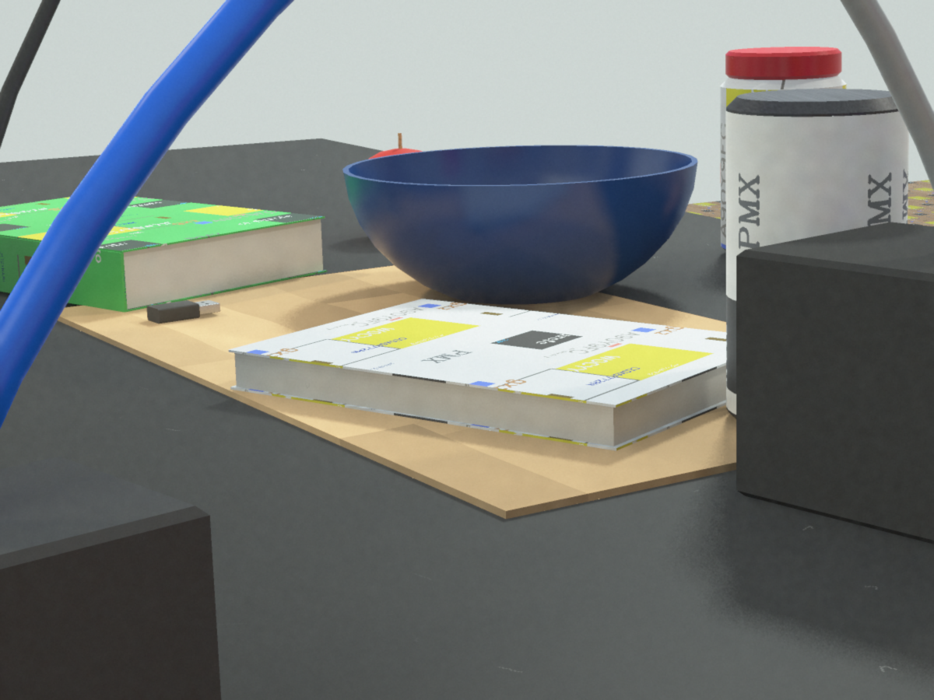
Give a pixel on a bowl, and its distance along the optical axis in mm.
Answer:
[521, 221], 893 mm

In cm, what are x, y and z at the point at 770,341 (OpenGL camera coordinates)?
(9.8, 0.3, -59.7)

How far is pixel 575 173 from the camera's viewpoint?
1.058 meters

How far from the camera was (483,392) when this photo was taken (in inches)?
27.68

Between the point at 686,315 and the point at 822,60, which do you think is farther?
the point at 822,60

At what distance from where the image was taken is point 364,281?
1031 millimetres

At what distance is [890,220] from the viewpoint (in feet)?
2.186

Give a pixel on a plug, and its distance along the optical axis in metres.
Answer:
[180,310], 0.934 metres

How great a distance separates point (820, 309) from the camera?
58.0cm

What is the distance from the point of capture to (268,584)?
546mm

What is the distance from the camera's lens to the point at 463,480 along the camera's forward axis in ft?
2.093

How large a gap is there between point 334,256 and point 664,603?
2.122ft

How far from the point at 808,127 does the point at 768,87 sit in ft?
1.311

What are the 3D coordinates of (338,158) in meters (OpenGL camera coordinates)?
(-0.116, 0.174, -1.691)

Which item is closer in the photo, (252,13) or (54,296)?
(54,296)

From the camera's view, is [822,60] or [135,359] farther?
[822,60]

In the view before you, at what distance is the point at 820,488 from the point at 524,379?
0.151 meters

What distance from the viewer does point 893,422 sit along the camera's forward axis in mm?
566

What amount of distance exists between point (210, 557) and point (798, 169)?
34.8cm
